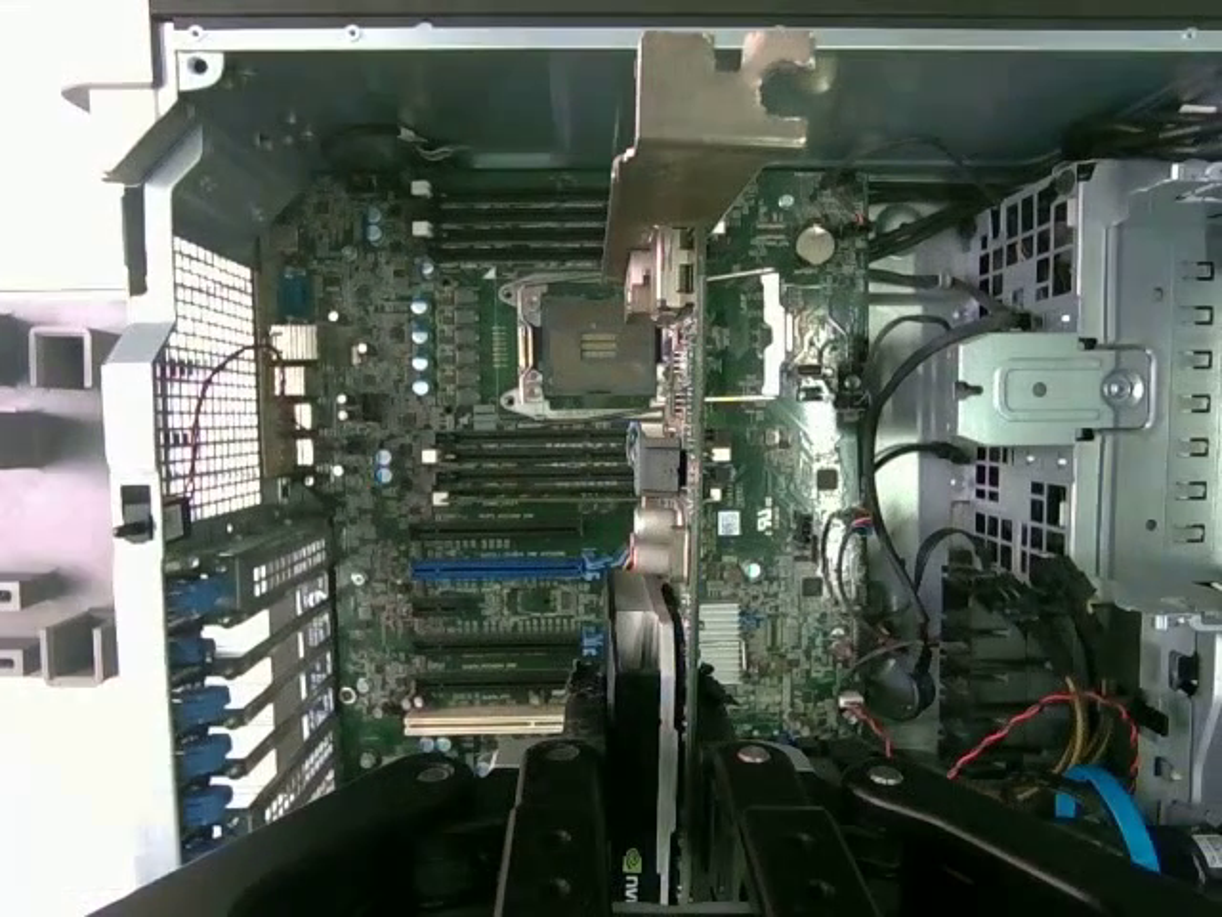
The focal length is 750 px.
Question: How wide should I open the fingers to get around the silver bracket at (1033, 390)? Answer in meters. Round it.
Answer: The silver bracket at (1033, 390): about 0.05 m.

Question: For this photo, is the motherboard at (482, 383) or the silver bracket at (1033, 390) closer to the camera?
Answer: Closer: the silver bracket

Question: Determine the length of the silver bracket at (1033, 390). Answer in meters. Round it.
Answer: Maybe 0.08 m.

